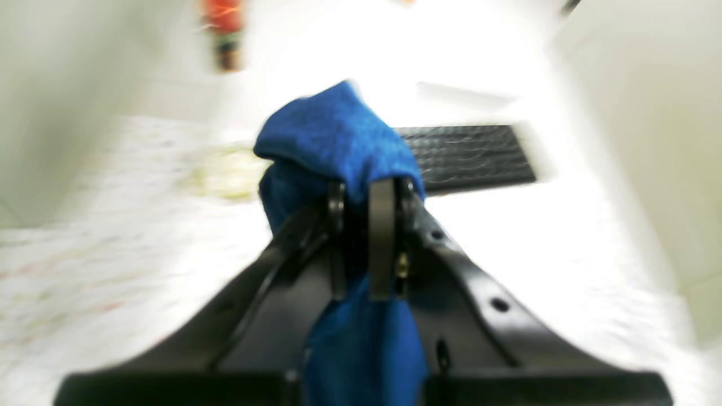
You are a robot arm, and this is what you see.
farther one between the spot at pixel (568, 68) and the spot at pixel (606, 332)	The spot at pixel (568, 68).
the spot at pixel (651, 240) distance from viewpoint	0.540 metres.
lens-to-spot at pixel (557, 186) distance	0.564 metres.
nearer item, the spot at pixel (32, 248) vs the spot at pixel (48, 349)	The spot at pixel (48, 349).
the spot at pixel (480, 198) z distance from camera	0.511 metres.
